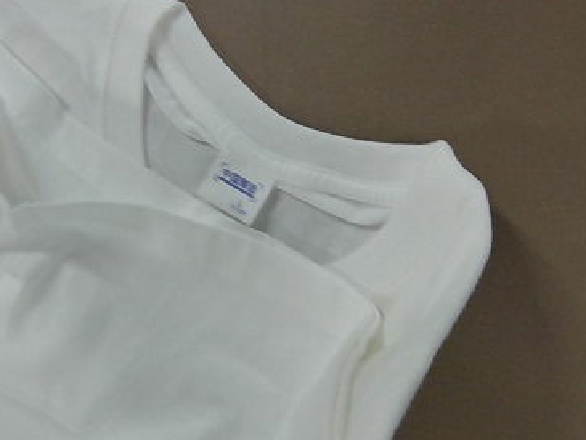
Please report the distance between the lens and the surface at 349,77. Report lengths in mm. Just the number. 330
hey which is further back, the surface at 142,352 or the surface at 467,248 surface at 142,352
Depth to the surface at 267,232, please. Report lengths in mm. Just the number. 342
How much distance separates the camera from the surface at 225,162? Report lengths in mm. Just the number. 345
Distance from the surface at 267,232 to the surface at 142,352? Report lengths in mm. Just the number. 85
